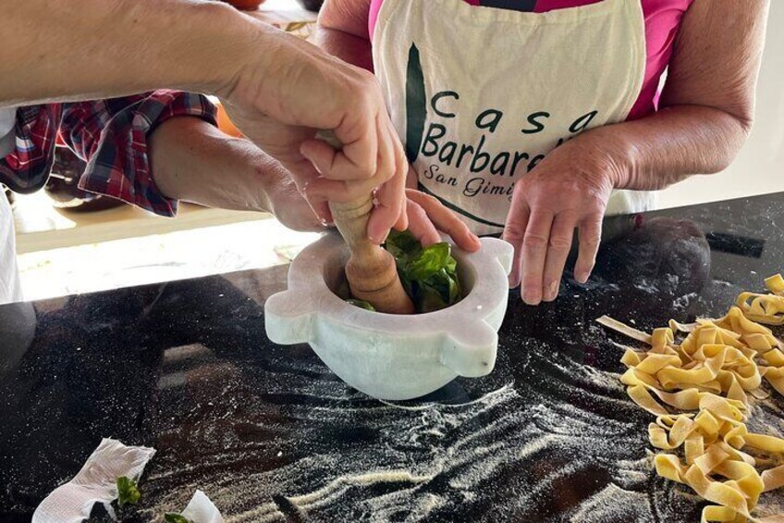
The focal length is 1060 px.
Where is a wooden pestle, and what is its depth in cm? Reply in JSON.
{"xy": [367, 255], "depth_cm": 83.1}
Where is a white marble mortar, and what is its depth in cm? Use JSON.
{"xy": [388, 335], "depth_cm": 79.7}
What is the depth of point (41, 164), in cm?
103.8
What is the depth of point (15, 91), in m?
0.674
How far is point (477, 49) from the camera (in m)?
1.034
